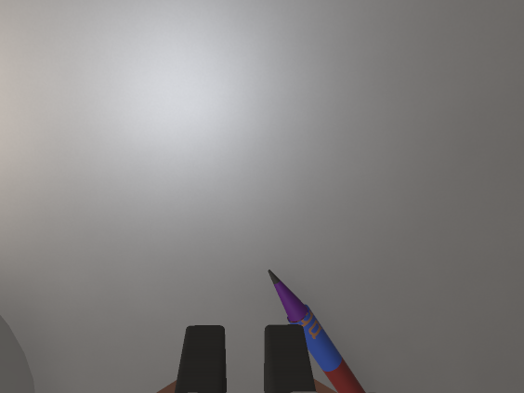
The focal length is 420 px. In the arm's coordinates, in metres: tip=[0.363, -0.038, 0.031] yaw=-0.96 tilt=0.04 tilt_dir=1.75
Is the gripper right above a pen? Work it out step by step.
Pen: at (318, 342)
Going straight down, the gripper lands at: (248, 255)
Offset right in the image ~ 0.030 m
Offset up in the image ~ -0.034 m
Image right, in the arm's axes = (cos(yaw), sin(yaw)) = (cos(-0.96), sin(-0.96)) = (0.574, -0.819)
Image up, in the arm's axes = (-sin(yaw), cos(yaw)) = (0.819, 0.574)
Move = offset right * image right + offset up * image up = 0.030 * (0.574, -0.819) + (-0.034) * (0.819, 0.574) = (-0.011, -0.044) m
Target = tip + move = (0.363, -0.038) + (-0.011, -0.044) = (0.352, -0.082) m
Distance to move = sqrt((-0.011)**2 + (-0.044)**2) = 0.045 m
Lined up (within 0.02 m)? 0.045 >= 0.02, so no
